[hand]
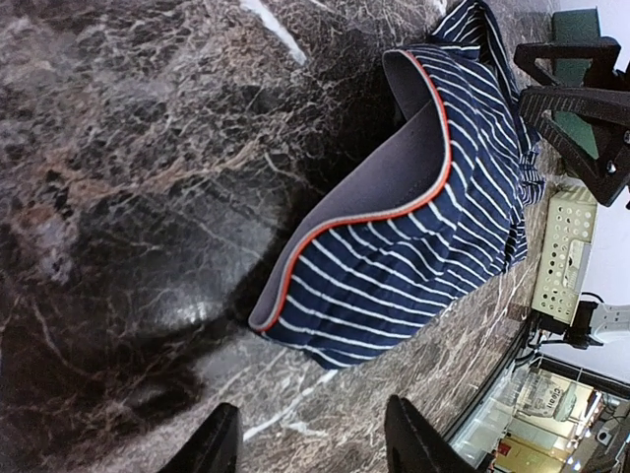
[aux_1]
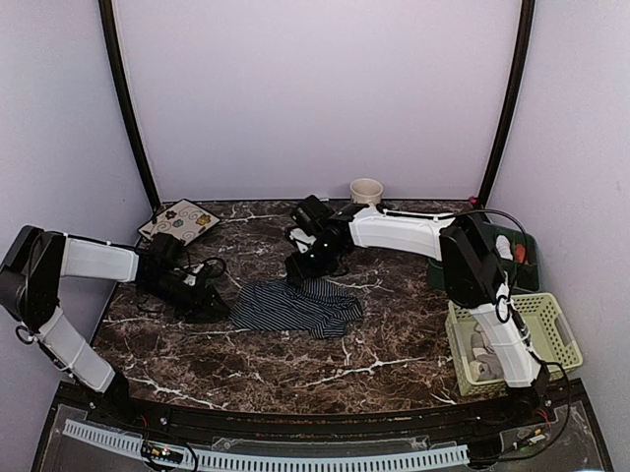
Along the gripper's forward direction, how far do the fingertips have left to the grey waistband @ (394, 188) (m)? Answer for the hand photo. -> approximately 0.027 meters
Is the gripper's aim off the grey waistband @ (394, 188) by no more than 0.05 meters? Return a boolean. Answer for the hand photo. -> false
